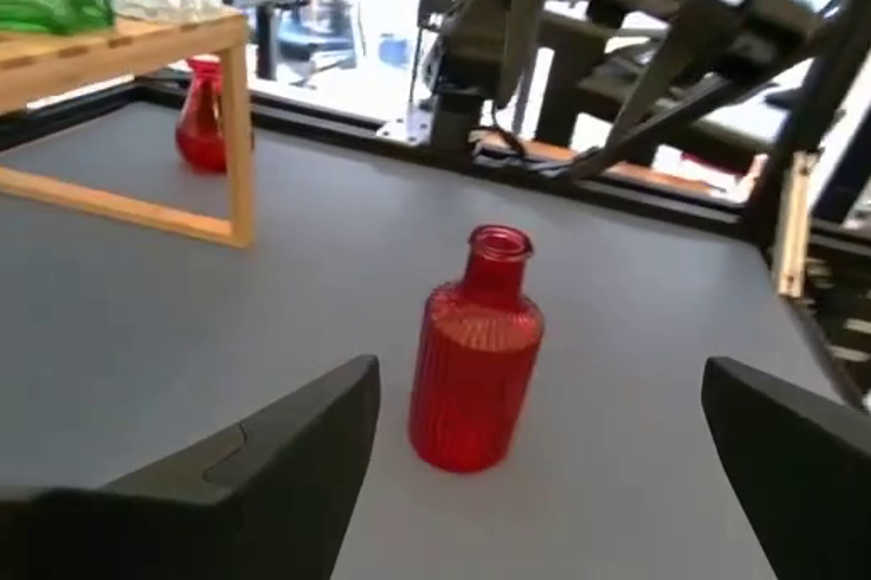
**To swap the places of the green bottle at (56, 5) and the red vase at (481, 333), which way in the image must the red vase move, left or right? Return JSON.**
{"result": "left"}

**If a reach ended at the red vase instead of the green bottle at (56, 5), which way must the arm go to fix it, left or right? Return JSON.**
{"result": "left"}

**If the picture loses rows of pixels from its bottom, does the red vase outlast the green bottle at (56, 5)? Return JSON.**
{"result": "no"}

